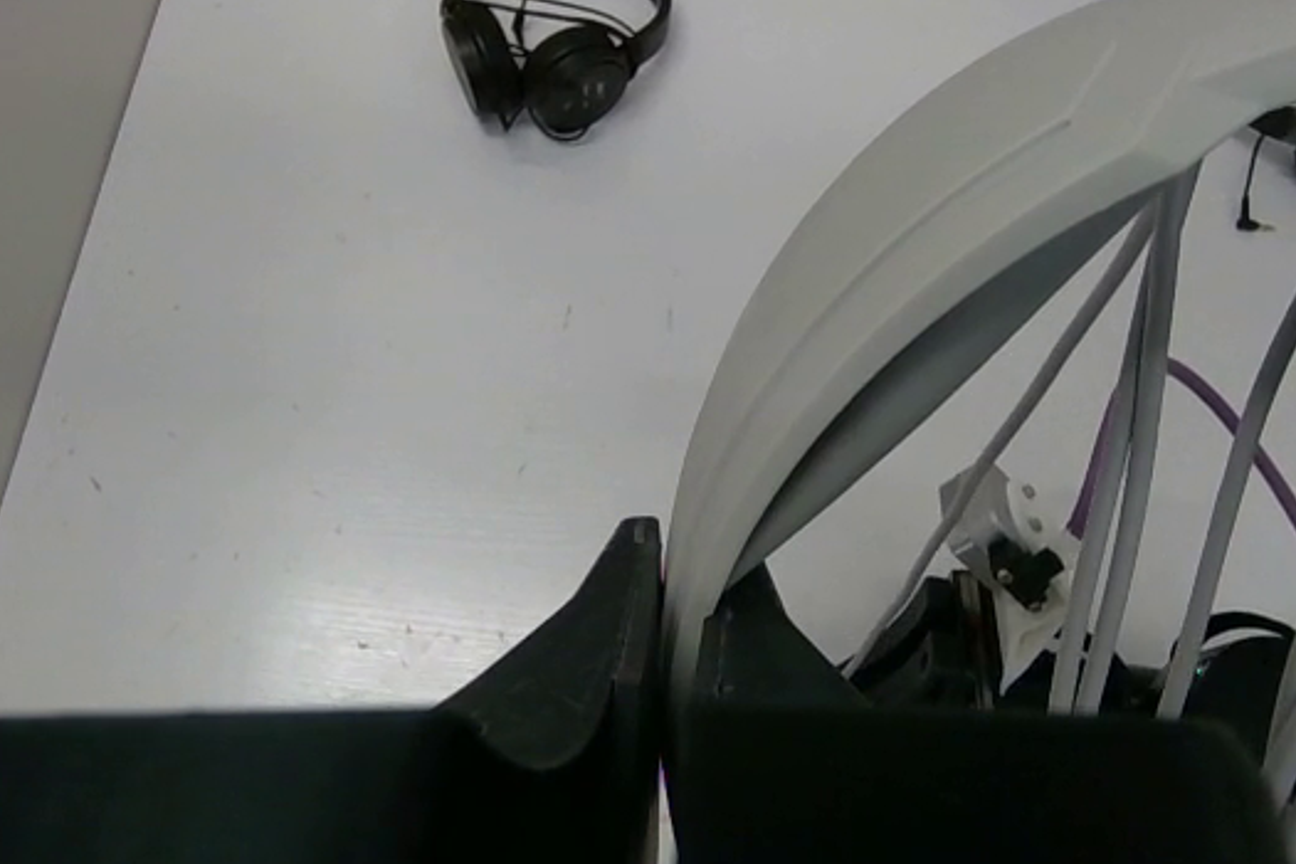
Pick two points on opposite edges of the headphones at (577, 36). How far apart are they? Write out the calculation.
Physical size ≈ 14.0 cm
Edges: (440, 12), (656, 51)
Apparent size = sqrt((656 - 440)^2 + (51 - 12)^2) = 219 px
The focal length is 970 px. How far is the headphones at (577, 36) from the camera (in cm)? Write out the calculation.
Distance from the camera = focal length * physical size / apparent size = 970 * 14.0 / 219 = 62.0 cm
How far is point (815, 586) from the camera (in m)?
0.58
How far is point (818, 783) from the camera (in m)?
0.03
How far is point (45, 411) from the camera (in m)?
0.56
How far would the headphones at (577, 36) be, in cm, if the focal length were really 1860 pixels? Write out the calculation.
Distance from the camera = focal length * physical size / apparent size = 1860 * 14.0 / 219 = 118.9 cm
